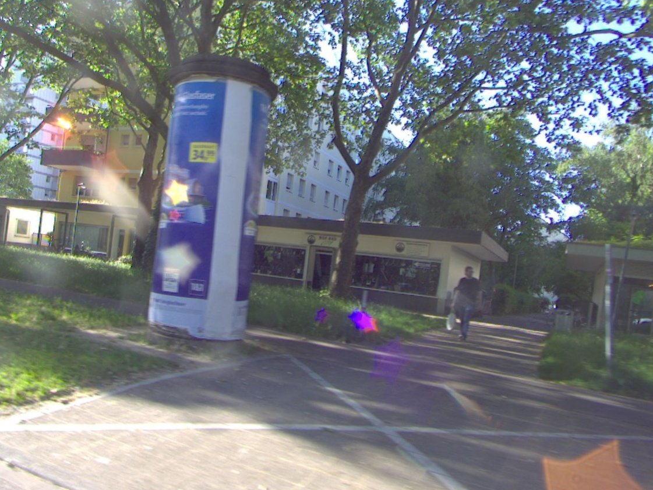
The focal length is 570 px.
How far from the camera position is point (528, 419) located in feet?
22.1

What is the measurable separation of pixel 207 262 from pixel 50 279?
928cm

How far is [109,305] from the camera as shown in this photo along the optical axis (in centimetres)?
1209

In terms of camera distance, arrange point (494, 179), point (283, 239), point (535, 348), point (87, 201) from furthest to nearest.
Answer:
point (494, 179), point (87, 201), point (283, 239), point (535, 348)

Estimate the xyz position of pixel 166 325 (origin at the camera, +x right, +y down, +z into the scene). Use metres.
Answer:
(-2.26, 1.10, 7.86)

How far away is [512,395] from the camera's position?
788 centimetres

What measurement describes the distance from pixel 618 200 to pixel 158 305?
4319 centimetres

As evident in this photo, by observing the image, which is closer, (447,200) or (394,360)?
(394,360)

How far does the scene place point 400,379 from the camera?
809 cm

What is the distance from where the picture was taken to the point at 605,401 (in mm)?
8394

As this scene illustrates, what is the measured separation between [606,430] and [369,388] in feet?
8.35

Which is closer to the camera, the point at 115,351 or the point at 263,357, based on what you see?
the point at 115,351

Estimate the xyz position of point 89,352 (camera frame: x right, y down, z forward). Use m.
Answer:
(-2.90, 1.27, 6.70)

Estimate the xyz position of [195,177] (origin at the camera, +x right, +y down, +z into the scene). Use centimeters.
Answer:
(-184, -91, 790)

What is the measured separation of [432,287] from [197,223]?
26748 mm

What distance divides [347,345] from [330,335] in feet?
1.75

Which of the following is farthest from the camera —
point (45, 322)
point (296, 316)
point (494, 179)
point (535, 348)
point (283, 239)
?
point (494, 179)

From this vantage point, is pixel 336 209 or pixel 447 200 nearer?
pixel 447 200

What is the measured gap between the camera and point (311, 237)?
29.6 m

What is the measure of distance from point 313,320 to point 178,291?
4.47 m

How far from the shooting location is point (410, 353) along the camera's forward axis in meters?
10.8

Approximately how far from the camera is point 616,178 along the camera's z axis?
1762 inches

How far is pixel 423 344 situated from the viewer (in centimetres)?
1287
